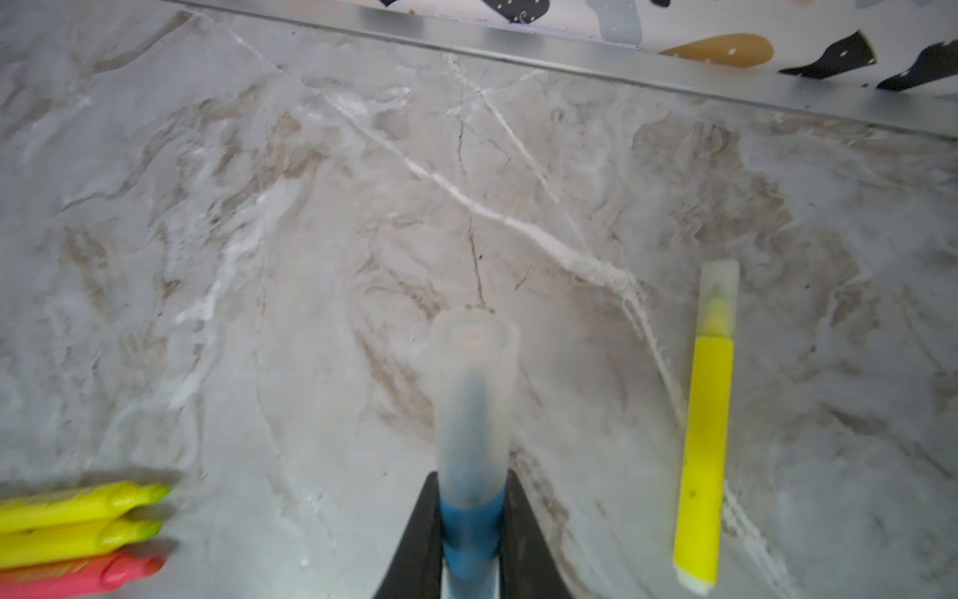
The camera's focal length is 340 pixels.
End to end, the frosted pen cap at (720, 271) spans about 3.6 centimeters.
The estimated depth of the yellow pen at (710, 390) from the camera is 14.9 centimeters.
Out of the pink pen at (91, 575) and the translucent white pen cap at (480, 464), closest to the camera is the translucent white pen cap.
